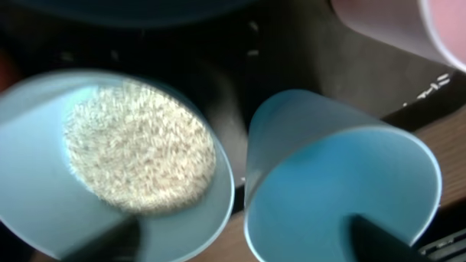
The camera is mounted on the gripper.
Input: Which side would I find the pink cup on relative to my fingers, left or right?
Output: Right.
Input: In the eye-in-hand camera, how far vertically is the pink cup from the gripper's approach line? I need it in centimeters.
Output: Up by 7.0 centimetres.
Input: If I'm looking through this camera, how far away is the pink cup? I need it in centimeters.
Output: Approx. 6.8 centimetres.
